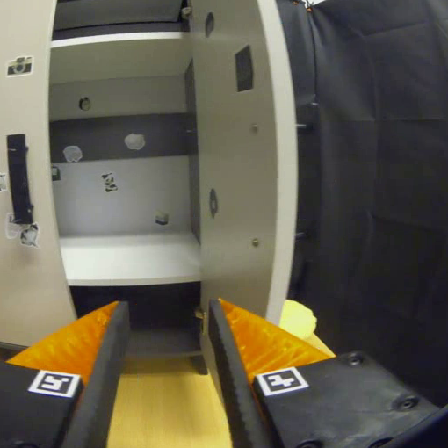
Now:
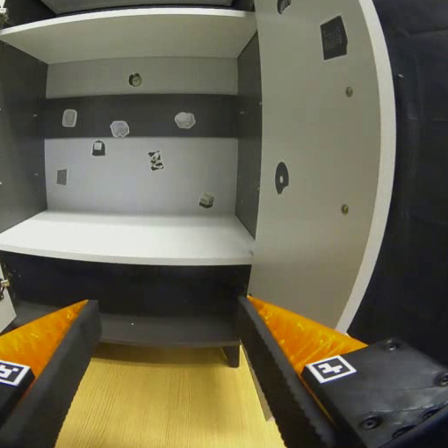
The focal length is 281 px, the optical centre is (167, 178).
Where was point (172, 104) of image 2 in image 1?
[122, 126]
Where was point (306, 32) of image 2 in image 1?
[224, 60]
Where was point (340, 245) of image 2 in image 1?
[256, 272]
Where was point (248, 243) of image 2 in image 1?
[197, 260]
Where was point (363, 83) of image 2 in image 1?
[264, 118]
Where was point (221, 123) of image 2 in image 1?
[171, 142]
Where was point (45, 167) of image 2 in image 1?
hidden
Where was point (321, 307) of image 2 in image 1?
hidden
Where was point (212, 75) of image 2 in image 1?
[159, 95]
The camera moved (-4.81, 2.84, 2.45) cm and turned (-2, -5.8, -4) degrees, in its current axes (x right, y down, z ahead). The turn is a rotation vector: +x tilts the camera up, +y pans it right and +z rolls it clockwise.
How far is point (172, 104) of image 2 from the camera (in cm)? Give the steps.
Match in image 1: (122, 126)
Lens distortion: too large to triangulate
Estimated depth: about 70.2 cm
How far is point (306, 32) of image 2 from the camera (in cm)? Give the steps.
Match in image 1: (224, 60)
Lens distortion: too large to triangulate
Estimated depth: about 23.2 cm
